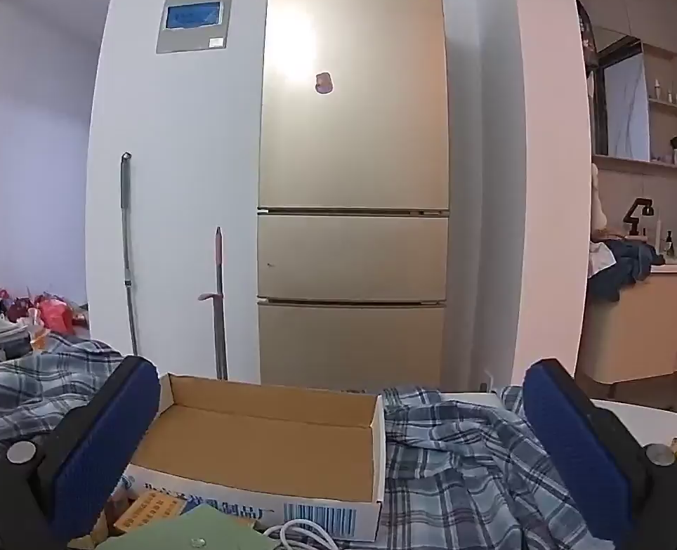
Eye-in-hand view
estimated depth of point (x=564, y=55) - 3.7 ft
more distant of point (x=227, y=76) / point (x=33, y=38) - point (x=33, y=38)
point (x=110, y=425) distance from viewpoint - 0.3 ft
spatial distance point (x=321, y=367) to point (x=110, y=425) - 3.8 ft
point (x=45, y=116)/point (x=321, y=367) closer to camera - point (x=321, y=367)
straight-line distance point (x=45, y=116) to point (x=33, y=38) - 2.1 ft
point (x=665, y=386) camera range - 5.5 ft
